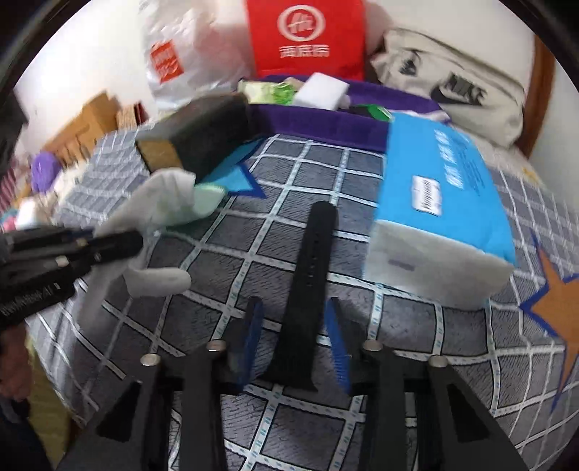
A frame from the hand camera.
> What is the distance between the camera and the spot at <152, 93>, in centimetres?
37.1 centimetres.
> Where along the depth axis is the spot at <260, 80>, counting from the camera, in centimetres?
34.7 centimetres.
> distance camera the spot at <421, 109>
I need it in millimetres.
278 millimetres.
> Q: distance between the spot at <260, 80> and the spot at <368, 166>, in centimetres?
31.9 centimetres.
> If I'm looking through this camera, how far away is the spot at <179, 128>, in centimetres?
16.5 centimetres.
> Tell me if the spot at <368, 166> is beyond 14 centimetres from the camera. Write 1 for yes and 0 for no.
1
